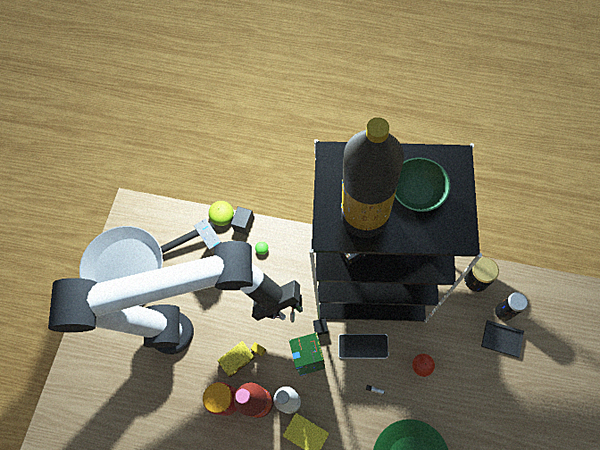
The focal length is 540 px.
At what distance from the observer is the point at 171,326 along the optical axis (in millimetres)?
1444

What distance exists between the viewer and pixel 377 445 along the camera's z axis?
55.74 inches

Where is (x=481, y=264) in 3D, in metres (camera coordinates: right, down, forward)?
(0.504, 0.110, 1.482)

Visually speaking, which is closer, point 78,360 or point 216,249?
point 216,249

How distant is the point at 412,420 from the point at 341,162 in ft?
2.56

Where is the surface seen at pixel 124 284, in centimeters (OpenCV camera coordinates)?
(-38.3, 13.0, 121.5)

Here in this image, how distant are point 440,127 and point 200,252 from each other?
1.56m

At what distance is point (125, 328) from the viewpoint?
1314mm

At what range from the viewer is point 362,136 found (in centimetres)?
74.6

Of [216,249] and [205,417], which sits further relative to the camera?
[205,417]

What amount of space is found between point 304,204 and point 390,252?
5.366 ft

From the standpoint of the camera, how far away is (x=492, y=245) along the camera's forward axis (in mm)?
2466

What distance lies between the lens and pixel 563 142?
8.646ft

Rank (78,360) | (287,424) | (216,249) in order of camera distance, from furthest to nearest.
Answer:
(78,360) → (287,424) → (216,249)

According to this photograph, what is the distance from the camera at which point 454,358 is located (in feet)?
4.93

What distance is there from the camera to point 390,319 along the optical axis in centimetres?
154.1

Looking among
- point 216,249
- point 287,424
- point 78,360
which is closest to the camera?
point 216,249

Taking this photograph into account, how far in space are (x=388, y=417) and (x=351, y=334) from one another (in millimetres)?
243

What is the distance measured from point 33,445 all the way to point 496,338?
1292 mm

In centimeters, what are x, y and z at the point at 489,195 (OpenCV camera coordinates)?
(91.0, -14.4, 255.7)

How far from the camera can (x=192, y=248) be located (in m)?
1.67

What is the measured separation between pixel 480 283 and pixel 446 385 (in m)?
0.30
